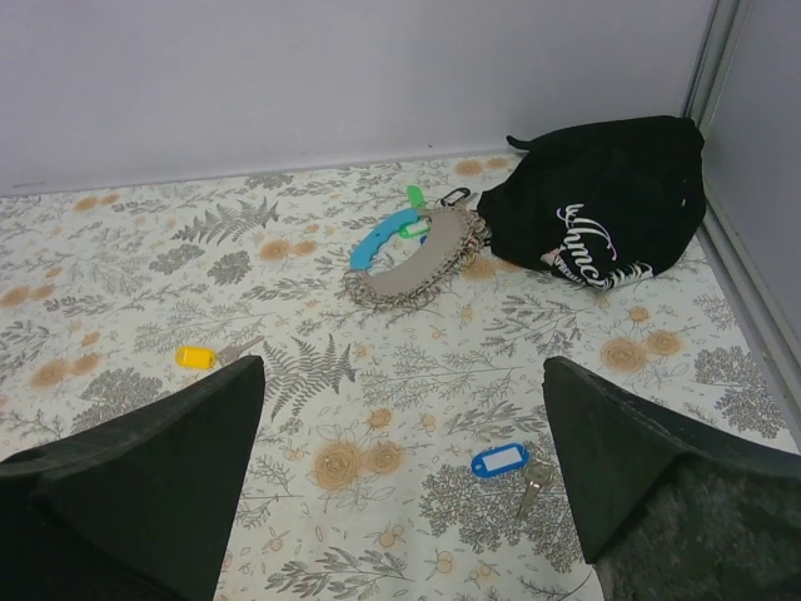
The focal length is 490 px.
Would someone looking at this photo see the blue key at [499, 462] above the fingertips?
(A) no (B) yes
A
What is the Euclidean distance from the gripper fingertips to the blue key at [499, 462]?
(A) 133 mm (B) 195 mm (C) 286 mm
C
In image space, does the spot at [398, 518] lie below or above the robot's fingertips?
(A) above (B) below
B
